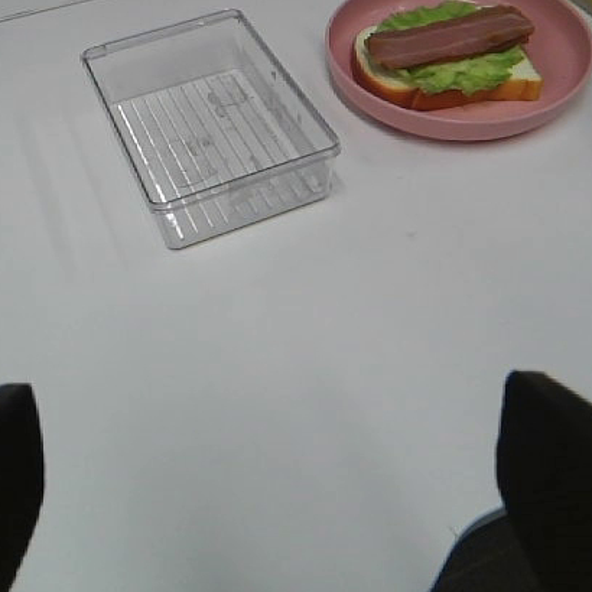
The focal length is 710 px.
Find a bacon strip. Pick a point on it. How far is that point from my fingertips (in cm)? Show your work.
Where the fingertips would meet: pixel (264, 427), depth ≈ 12.1 cm
Bacon strip: pixel (493, 29), depth ≈ 56.5 cm
Ahead = object depth - fingertip depth = 56.5 - 12.1 = 44.4 cm
Right of the fingertips ≈ 18.0 cm
Down from the fingertips ≈ -19.8 cm
Distance = √(ahead² + right² + down²) = √(44.4² + 18.0² + (-19.8)²) = 51.8 cm
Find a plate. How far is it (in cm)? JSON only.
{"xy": [560, 48], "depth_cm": 58.1}
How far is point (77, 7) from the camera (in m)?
0.684
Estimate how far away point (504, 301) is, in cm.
43.6
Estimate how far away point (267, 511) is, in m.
0.357
